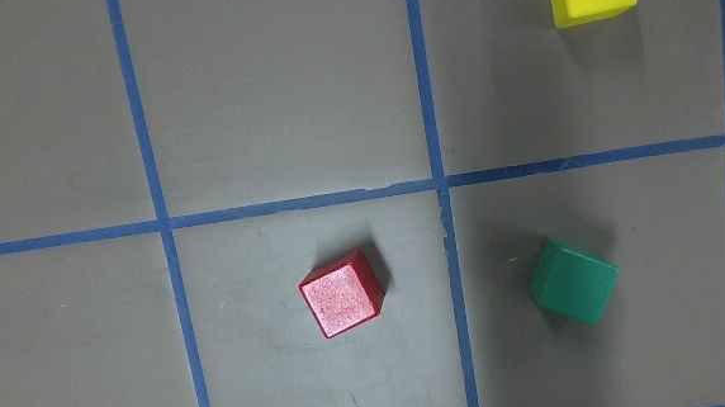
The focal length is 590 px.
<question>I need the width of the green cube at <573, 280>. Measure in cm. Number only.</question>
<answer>5.9</answer>
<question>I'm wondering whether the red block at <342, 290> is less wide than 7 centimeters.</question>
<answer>Yes</answer>
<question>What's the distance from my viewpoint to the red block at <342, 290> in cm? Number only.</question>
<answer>46.1</answer>
